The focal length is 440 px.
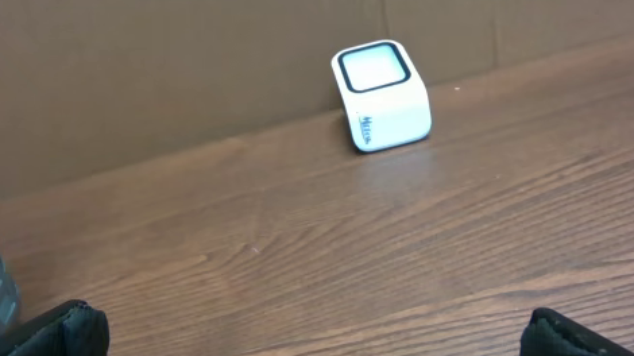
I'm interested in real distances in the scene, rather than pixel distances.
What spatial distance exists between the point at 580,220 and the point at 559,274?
0.063 meters

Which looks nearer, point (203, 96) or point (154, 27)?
point (154, 27)

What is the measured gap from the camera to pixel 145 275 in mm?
396

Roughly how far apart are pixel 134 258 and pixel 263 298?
0.162 metres

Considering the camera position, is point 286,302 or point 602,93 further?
point 602,93

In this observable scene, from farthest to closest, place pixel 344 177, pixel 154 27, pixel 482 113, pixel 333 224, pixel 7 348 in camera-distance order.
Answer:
pixel 154 27 > pixel 482 113 > pixel 344 177 > pixel 333 224 > pixel 7 348

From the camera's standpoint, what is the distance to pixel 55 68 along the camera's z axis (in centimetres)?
56.5

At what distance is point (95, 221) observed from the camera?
1.652 ft

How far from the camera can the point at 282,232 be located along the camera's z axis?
1.333 feet

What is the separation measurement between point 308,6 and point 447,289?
0.401 metres

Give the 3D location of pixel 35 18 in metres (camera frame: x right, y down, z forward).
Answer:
(-0.351, -0.199, 0.533)

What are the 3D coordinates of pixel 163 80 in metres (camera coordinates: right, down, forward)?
(-0.207, -0.132, 0.587)

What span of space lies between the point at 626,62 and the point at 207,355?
1.932ft

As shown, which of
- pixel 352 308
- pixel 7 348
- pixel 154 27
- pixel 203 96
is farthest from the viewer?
pixel 203 96

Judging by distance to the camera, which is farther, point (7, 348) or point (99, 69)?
point (99, 69)

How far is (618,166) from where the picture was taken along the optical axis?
1.246 ft

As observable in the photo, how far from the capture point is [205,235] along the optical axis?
429 millimetres

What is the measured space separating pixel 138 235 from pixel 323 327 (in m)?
0.249

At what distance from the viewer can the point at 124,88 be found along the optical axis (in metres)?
0.587

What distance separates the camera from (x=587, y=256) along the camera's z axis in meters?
0.306

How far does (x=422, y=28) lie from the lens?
586 millimetres

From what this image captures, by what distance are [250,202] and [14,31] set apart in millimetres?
383

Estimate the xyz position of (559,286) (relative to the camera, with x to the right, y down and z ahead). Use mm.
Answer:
(159, 72, 290)
